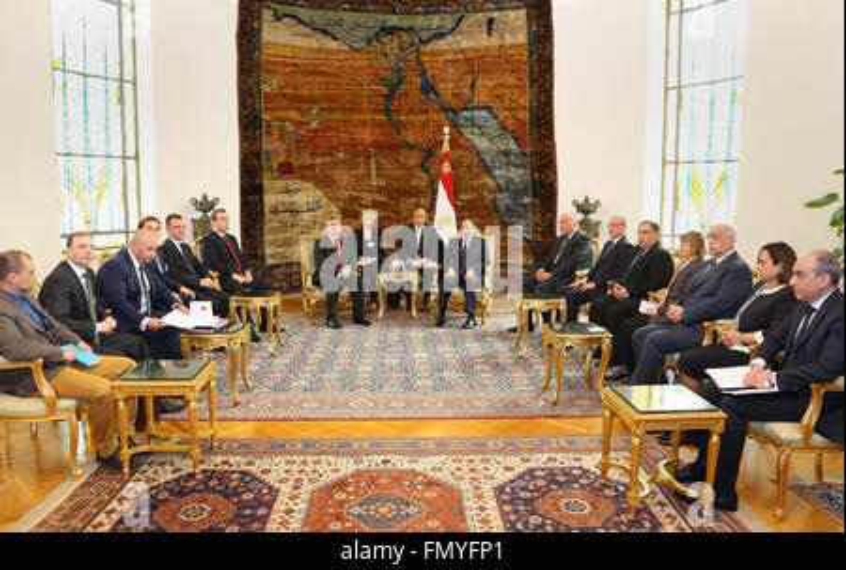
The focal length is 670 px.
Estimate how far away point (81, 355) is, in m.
4.52
